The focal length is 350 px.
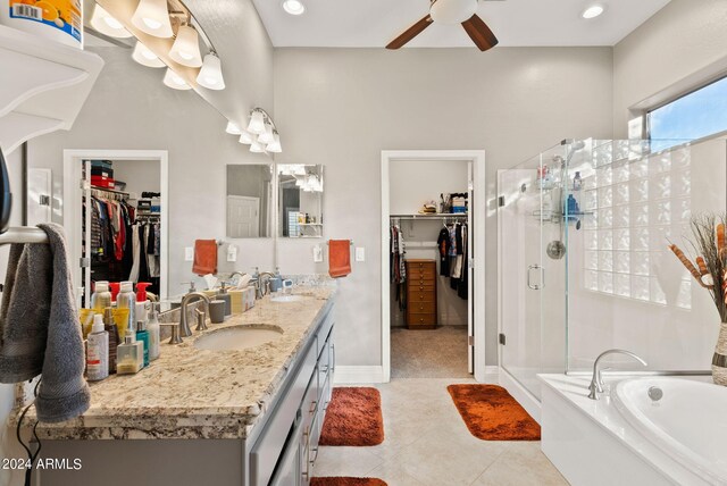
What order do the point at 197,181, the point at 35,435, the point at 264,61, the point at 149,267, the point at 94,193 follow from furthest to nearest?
the point at 264,61 → the point at 197,181 → the point at 149,267 → the point at 94,193 → the point at 35,435

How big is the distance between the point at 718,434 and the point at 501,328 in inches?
62.5

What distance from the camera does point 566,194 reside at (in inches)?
96.7

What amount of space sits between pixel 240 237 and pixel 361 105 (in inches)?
65.8

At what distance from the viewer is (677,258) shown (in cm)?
224

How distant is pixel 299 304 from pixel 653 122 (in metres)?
3.32

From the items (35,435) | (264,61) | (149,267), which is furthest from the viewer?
(264,61)

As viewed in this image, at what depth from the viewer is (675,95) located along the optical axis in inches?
109

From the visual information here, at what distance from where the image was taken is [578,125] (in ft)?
10.5

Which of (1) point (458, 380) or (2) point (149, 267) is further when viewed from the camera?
(1) point (458, 380)

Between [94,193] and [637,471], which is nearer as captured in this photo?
[94,193]

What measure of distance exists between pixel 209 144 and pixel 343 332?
198 centimetres

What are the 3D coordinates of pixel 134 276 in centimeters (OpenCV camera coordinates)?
(-87, 13, 133)

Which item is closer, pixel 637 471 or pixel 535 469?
pixel 637 471

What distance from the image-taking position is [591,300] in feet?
8.25

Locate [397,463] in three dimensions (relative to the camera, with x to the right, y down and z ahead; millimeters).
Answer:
(194, 1282, 2033)

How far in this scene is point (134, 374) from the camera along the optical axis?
1.03 metres

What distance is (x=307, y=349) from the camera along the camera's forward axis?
1648 mm

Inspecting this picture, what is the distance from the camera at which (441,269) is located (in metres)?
5.09

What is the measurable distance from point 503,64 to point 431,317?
10.7 feet

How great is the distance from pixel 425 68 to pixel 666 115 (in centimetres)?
203

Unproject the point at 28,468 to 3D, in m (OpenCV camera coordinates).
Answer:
(-0.79, 0.53, 0.83)

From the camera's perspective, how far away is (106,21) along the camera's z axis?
47.6 inches
